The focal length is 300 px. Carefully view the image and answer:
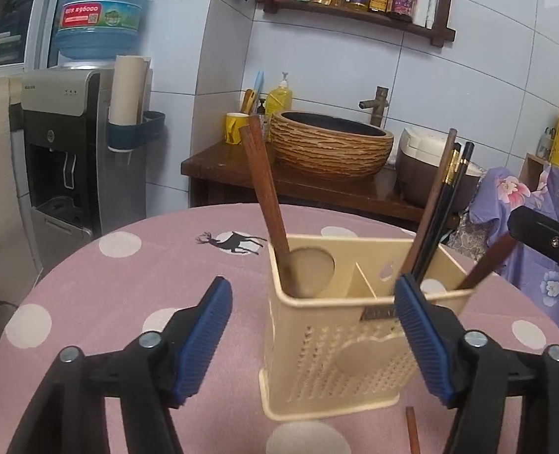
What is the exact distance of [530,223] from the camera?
117 millimetres

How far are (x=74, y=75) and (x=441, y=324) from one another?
0.80 meters

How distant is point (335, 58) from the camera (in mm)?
1007

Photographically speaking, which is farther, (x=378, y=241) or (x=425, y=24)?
(x=425, y=24)

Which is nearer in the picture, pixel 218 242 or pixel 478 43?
pixel 218 242

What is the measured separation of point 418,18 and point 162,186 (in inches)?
42.00

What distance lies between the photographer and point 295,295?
0.23 meters

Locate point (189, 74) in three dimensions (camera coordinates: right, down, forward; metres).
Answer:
(-0.267, -0.424, 0.757)

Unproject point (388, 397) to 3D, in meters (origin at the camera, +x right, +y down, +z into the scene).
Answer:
(0.098, 0.166, 0.242)

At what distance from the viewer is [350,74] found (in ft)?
3.36

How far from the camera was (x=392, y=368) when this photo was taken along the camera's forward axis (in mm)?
209

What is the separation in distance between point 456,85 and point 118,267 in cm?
123.8

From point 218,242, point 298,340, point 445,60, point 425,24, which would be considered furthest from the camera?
point 445,60

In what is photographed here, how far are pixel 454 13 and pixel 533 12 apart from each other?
0.42 metres

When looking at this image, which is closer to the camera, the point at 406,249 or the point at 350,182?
the point at 406,249

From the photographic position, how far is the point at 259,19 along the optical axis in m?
0.99

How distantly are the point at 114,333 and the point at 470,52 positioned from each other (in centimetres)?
135.5

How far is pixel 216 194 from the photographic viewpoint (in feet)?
2.80

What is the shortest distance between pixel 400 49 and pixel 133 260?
1.12 meters

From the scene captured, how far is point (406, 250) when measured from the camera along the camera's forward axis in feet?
0.77

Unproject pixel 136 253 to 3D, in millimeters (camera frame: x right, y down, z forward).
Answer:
(-212, 42, 414)

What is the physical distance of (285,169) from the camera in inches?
33.57

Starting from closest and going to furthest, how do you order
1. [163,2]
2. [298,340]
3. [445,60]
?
[298,340] → [163,2] → [445,60]
